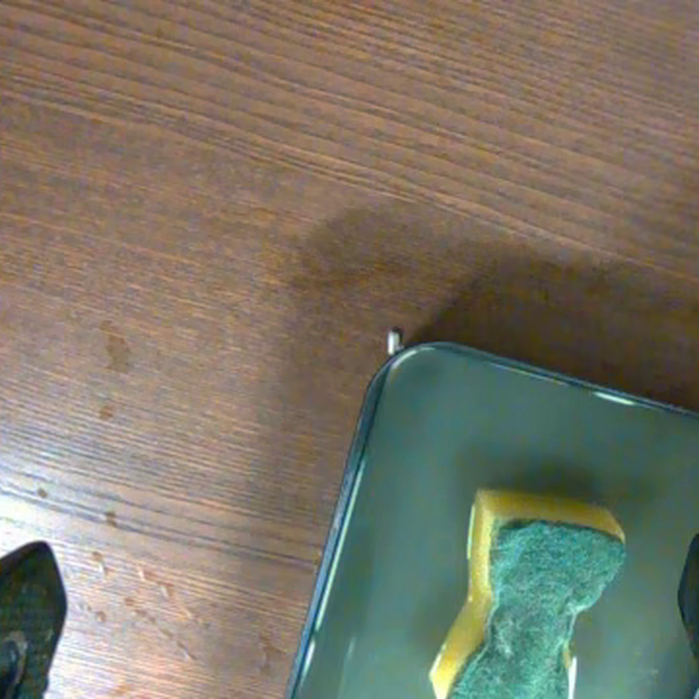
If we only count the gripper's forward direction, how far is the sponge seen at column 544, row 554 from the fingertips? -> 110 millimeters.
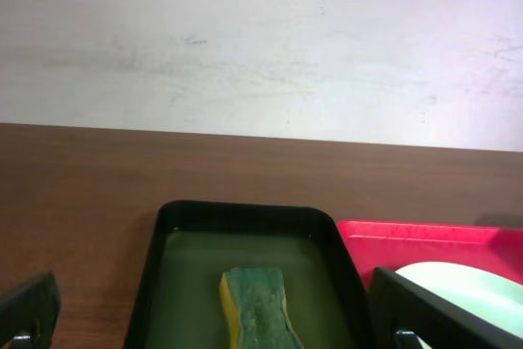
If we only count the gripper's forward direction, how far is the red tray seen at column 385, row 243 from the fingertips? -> 225 millimeters.
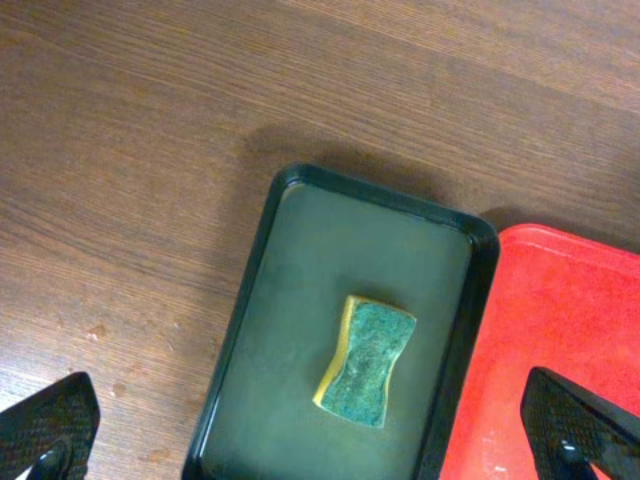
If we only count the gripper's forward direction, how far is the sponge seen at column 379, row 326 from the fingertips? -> 209 millimeters.
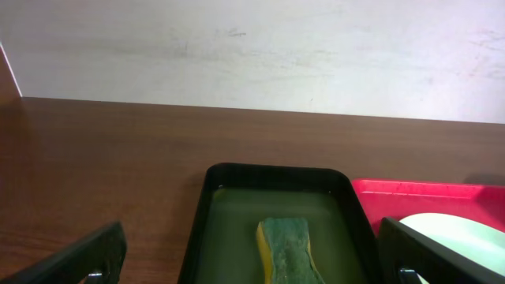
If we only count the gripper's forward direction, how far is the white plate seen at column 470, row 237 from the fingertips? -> 153 millimeters.
